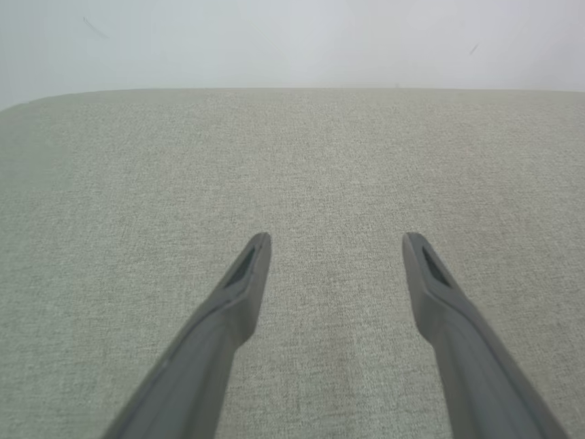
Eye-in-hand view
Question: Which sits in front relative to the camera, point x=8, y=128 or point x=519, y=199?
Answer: Point x=519, y=199.

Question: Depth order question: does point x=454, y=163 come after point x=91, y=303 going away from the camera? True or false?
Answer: True.

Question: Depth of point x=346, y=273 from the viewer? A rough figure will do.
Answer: 8 inches.

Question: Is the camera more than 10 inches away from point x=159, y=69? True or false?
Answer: True.

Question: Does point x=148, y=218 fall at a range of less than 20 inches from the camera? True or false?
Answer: True.

